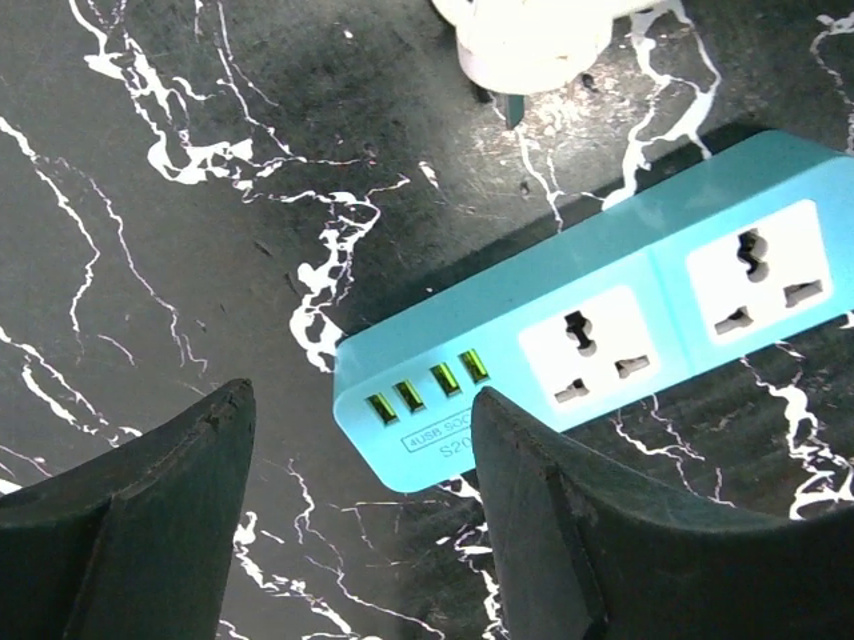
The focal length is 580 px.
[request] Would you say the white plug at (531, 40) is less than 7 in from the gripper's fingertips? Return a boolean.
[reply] True
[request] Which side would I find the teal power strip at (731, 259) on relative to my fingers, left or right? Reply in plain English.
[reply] I'd say right.
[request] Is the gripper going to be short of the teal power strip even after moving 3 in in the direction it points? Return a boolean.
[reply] False
